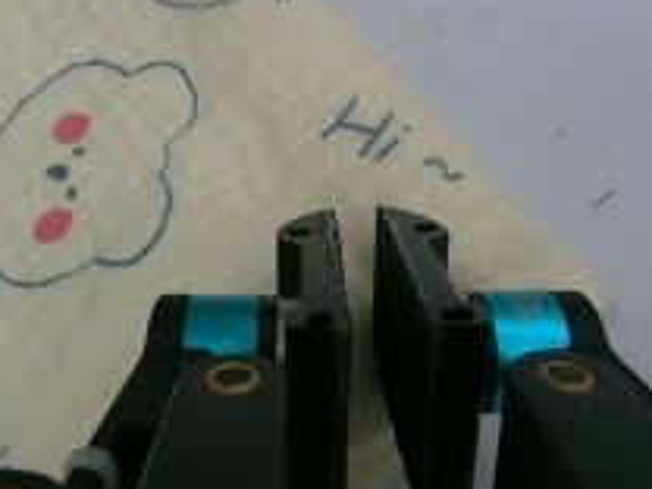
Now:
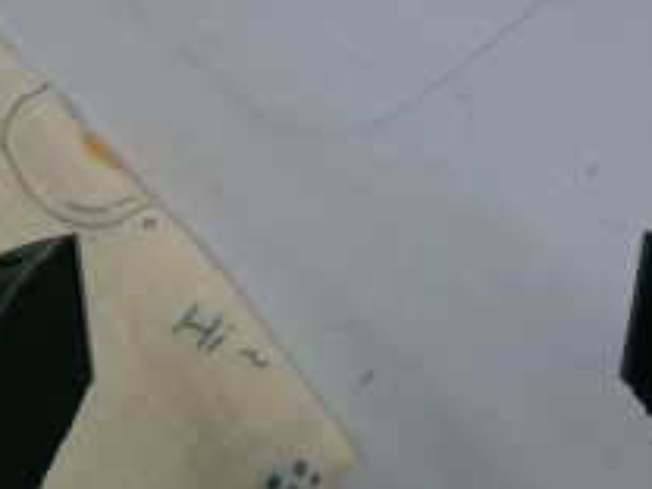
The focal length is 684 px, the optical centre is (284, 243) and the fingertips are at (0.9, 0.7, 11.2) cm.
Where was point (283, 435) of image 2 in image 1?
[496, 273]
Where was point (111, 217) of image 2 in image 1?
out of view
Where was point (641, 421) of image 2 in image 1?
out of view
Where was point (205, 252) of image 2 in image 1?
[360, 33]
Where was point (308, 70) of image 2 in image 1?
out of view
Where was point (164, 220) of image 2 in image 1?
out of view
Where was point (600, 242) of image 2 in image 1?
out of view
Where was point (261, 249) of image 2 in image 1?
[435, 37]
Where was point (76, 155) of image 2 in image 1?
out of view
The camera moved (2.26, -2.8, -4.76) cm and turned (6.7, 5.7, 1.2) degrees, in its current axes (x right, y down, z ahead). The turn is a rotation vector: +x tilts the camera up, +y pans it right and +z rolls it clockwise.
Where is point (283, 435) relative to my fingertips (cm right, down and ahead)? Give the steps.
In image 1: (496, 273)
Lens distortion: small
With the camera's turn undone = (496, 273) rotated by (-6.7, -5.7, -1.2) degrees = (427, 348)
Parallax in x = 427 − 283 = 144 px
Pixels from centre = 427 − 284 = 143 px
Depth = (focal length × move right − pixels from centre × move ahead) / parallax = (684 × 2.26 − 143 × (-4.76)) / 144 = (1545.84 − (-680.68)) / 144 = 2226.52 / 144 = 15.5 cm
Right of the camera = (x − centre x) × depth / focal length = (283 − 284) × 15.5 / 684 = 0.0 cm
Down from the camera = (y − centre y) × depth / focal length = (435 − 243) × 15.5 / 684 = 4.4 cm
From the fingertips = (right, down, depth) − fingertips = (0.0, 4.4, 15.5) − (0.9, 0.7, 11.2) = (-0.9, 3.7, 4.3) cm
If I closed now, would that point be between the fingertips? no
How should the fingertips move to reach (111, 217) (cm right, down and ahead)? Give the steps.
In image 1: out of view, so can't triangulate
Depth by eye ≈ 19.2 cm
Right of the camera = (x − centre x) × depth / focal length = (111 − 284) × 19.2 / 684 = -4.9 cm
Down from the camera = (y − centre y) × depth / focal length = (217 − 243) × 19.2 / 684 = -0.7 cm
From the fingertips = (right, down, depth) − fingertips = (-4.9, -0.7, 19.2) − (0.9, 0.7, 11.2) = (-5.8, -1.4, 8.0) cm
If I closed now, would that point be between the fingertips? no
